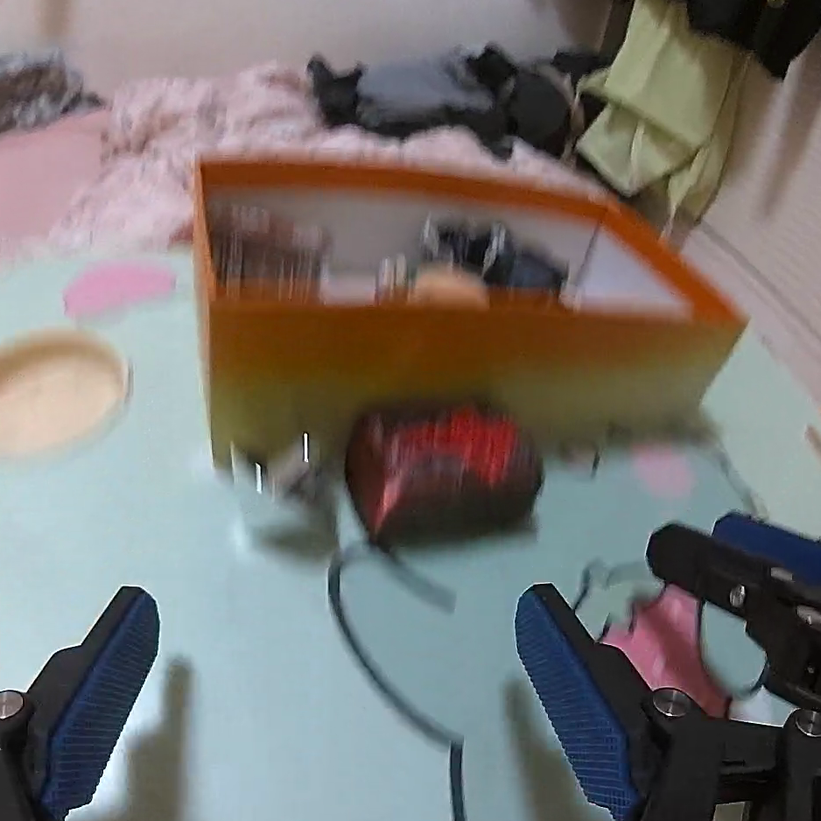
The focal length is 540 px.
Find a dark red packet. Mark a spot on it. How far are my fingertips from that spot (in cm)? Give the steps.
Where the fingertips would meet: pixel (336, 589), depth ≈ 13.1 cm
Dark red packet: pixel (426, 471), depth ≈ 15.3 cm
Ahead = object depth - fingertip depth = 15.3 - 13.1 = 2.2 cm
Right of the fingertips ≈ 2.6 cm
Down from the fingertips ≈ -2.8 cm
Straight-line distance = sqrt(ahead^2 + right^2 + down^2) = sqrt(2.2^2 + 2.6^2 + (-2.8)^2) = 4.4 cm
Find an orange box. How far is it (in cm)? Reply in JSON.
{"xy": [631, 356], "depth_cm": 18.5}
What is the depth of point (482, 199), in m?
0.257
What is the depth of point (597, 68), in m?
0.942
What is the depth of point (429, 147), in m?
0.871
